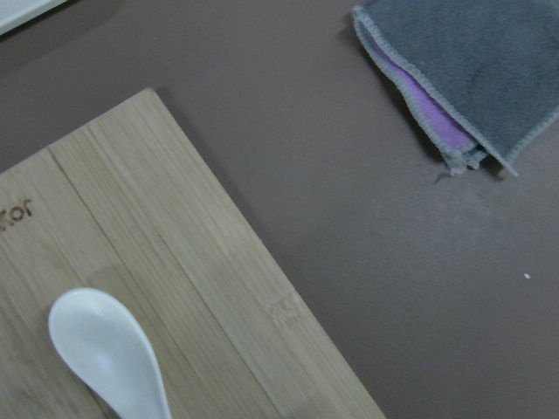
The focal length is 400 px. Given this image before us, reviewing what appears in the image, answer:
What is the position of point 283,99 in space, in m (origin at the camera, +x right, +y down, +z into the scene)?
(0.002, -0.066, 0.245)

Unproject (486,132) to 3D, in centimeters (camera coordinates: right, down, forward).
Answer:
(12.6, -4.7, 24.7)

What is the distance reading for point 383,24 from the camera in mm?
251

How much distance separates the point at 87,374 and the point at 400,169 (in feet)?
0.65

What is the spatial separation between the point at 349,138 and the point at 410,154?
0.04m

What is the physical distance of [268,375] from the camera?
0.671 feet

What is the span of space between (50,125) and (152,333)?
0.13 metres

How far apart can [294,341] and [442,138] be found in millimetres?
148

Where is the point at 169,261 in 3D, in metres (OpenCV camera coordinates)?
(-0.058, 0.028, 0.211)

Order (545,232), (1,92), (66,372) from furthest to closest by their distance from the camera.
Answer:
(545,232) > (1,92) > (66,372)

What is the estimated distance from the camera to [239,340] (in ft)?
0.68

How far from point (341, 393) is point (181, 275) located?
0.335ft

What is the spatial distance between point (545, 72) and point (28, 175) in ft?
1.02

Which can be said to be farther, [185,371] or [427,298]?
[427,298]

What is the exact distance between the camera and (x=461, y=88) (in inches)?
9.83

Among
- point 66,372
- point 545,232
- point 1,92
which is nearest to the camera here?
point 66,372

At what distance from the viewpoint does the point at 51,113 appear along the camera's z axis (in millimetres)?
228

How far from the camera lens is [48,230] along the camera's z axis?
20.9 cm

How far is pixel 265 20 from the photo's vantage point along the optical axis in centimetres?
25.3

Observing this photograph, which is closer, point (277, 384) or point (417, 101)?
point (277, 384)

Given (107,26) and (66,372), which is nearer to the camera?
(66,372)

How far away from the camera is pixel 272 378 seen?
8.05 inches

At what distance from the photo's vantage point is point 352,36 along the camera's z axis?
257 millimetres
